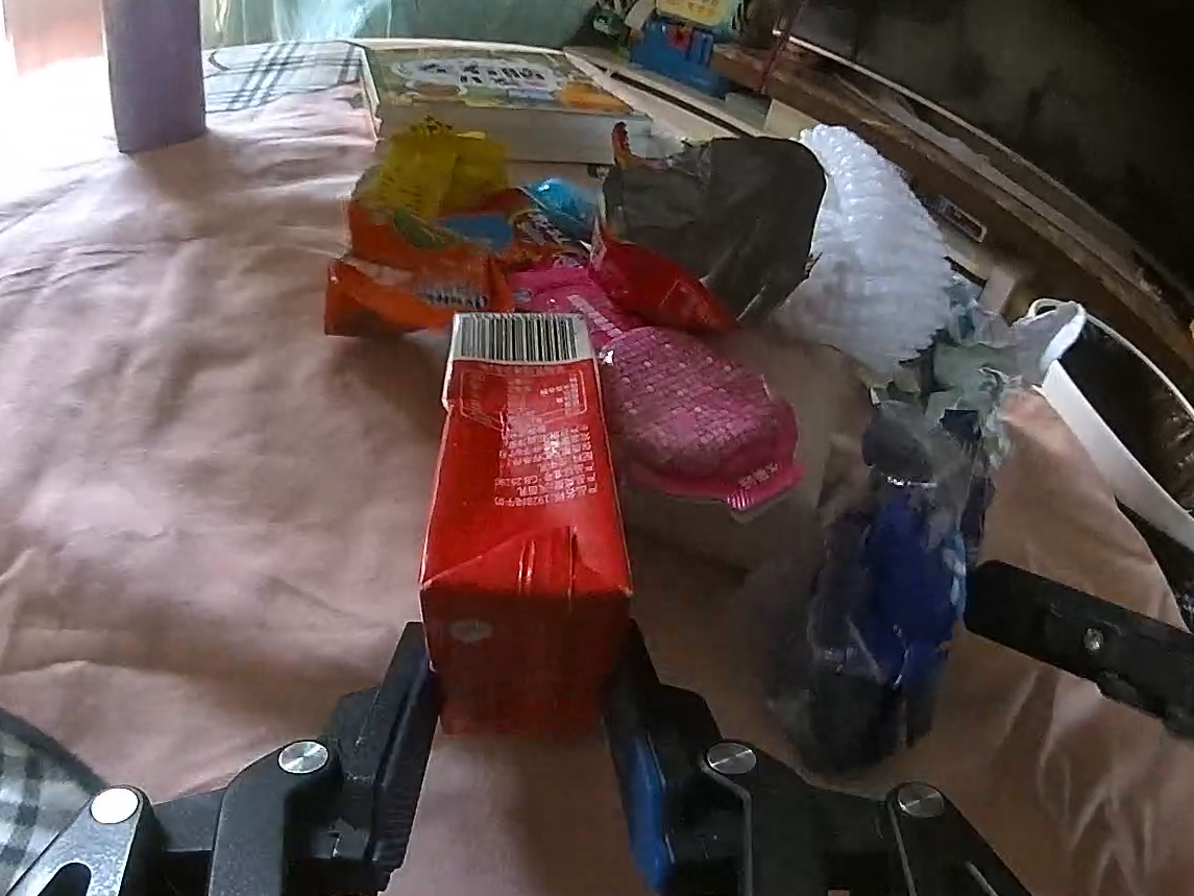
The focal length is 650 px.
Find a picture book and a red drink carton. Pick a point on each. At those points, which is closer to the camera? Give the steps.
Picture book: pixel (492, 89), depth ~ 33.0 cm
Red drink carton: pixel (524, 501), depth ~ 11.0 cm
Compare the depths: 11.0 < 33.0
Closer to the camera: red drink carton
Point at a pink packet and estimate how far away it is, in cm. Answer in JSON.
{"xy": [679, 407], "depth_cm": 13.3}
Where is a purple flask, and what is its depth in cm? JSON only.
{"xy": [153, 0], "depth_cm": 24.6}
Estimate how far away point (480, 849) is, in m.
0.108
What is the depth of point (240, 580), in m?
0.140
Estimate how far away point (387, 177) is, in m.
0.234
